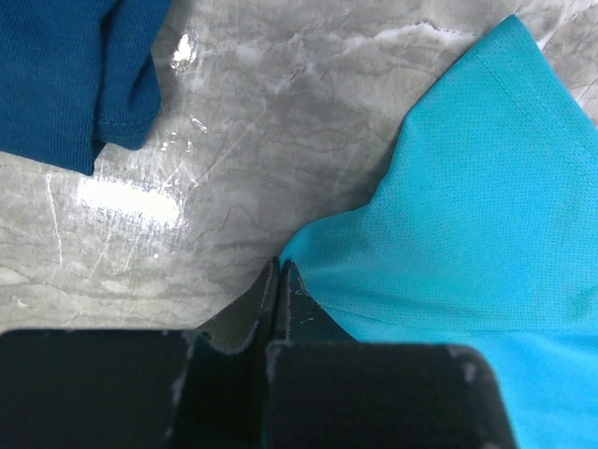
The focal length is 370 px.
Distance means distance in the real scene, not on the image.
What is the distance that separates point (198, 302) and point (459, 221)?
11.4 centimetres

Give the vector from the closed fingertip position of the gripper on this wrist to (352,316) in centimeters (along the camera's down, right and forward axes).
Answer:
(2.1, 3.0, 1.0)

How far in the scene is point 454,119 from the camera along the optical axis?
13.6 centimetres

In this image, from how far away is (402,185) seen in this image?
0.14 m

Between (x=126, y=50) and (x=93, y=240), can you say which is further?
(x=93, y=240)

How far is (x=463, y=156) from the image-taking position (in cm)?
14.2

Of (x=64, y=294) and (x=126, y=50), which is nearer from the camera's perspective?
(x=126, y=50)

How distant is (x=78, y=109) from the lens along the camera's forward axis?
92 mm

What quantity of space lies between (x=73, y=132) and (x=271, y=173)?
0.06 m

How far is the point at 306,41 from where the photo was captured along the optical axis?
0.12 m

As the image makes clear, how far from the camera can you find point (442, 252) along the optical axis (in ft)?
0.51

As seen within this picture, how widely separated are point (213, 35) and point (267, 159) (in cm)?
4.4

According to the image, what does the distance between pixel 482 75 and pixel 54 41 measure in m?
0.13

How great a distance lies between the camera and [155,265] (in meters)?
0.14

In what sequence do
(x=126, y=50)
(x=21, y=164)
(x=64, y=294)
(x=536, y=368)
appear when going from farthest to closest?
1. (x=536, y=368)
2. (x=64, y=294)
3. (x=21, y=164)
4. (x=126, y=50)

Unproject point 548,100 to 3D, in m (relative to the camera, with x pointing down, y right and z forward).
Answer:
(-0.047, 0.094, 0.136)

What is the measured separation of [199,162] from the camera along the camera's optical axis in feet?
0.43

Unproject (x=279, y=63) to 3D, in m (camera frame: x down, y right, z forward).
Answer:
(-0.055, -0.006, 0.122)

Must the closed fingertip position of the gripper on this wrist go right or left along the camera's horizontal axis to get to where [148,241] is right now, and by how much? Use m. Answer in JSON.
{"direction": "left", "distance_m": 0.051}

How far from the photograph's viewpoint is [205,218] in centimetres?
13.9

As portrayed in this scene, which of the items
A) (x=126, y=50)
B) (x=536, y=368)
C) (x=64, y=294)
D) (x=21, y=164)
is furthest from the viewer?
(x=536, y=368)

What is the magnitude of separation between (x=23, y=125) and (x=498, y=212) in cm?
16.7

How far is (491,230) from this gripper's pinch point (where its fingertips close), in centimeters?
9.0

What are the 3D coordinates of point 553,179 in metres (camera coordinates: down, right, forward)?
(-0.020, 0.106, 0.149)

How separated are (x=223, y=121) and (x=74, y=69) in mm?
48

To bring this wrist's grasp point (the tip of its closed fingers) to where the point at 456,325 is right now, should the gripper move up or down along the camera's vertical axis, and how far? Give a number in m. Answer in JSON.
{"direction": "down", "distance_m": 0.028}

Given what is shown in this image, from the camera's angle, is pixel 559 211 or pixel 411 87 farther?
pixel 559 211
